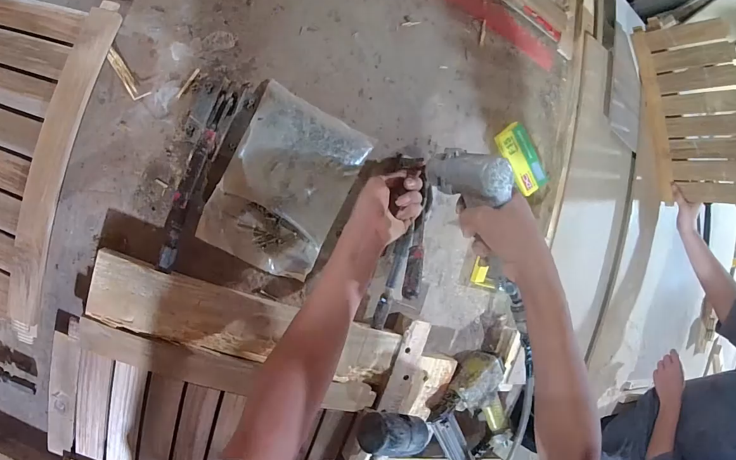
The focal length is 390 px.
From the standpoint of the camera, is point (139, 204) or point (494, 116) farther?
point (494, 116)

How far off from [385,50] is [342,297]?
37.2 centimetres

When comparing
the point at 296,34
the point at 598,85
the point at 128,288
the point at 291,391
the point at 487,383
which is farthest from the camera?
the point at 598,85

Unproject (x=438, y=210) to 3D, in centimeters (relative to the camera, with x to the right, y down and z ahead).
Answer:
(11.1, -3.1, 60.5)

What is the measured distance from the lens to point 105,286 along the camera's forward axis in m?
0.387

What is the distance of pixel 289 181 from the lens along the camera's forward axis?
0.478 meters

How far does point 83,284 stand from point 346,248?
1.168 ft

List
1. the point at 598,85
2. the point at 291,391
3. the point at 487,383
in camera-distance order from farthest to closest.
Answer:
the point at 598,85 > the point at 487,383 > the point at 291,391

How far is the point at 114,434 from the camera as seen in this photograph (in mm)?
413

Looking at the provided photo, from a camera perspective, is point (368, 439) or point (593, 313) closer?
point (368, 439)

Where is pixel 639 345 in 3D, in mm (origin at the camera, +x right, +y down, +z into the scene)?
(731, 321, 835)

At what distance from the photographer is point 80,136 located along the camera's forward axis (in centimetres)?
39.1

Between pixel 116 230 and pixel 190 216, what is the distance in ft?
0.350

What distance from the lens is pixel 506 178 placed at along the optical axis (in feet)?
1.262

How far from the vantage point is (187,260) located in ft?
1.513

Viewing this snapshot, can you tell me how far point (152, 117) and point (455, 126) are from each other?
1.494ft

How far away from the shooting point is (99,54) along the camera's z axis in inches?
13.91

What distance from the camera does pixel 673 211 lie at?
80.6 centimetres

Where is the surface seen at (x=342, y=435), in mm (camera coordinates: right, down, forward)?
(-37, 322, 549)

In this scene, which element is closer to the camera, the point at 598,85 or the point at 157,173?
the point at 157,173

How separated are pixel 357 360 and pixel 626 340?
715 millimetres

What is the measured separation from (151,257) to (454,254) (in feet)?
1.490

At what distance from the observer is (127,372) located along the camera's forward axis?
415mm
